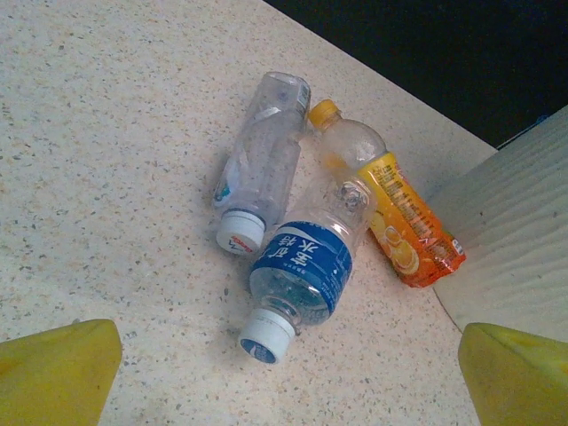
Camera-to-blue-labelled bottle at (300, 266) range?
9 in.
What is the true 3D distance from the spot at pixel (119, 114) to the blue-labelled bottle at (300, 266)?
7 in.
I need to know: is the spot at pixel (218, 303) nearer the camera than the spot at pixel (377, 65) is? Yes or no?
Yes.
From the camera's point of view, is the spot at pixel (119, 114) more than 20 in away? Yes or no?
No.
